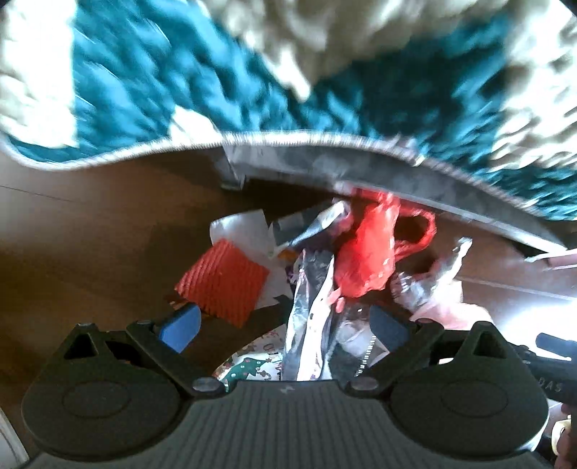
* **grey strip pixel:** x=360, y=170
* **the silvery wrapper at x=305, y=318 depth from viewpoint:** 24.5 centimetres.
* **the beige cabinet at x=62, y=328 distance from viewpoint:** Not in view.
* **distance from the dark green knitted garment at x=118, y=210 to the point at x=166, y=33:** Not visible.
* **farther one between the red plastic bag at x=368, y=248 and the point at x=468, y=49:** The red plastic bag at x=368, y=248.
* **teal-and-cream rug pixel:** x=179, y=71
